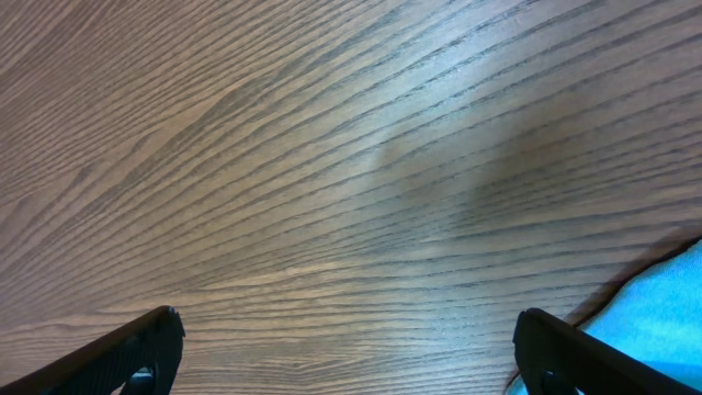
quick check: the blue cloth located at [664, 313] or the surface at [76, 160] closer to cam?

the blue cloth located at [664, 313]

closer to camera: the surface at [508, 351] or the surface at [488, 30]?

the surface at [488, 30]

From the camera's point of view, is the surface at [598, 236] more than 40 cm away?

no

